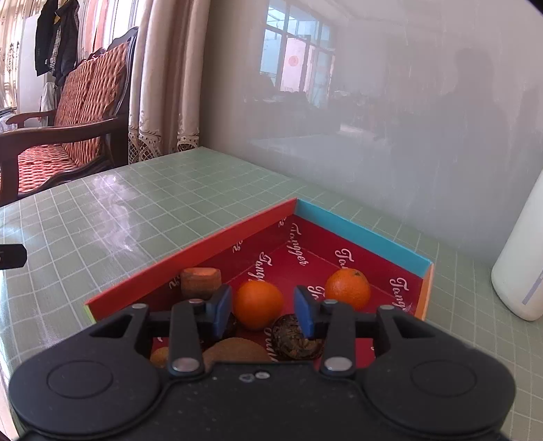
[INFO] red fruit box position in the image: (199, 250)
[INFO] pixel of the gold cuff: Not in frame
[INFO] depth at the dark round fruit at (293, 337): 16.4 centimetres
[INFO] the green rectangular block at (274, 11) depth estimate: Not in the image
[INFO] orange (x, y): (257, 304)
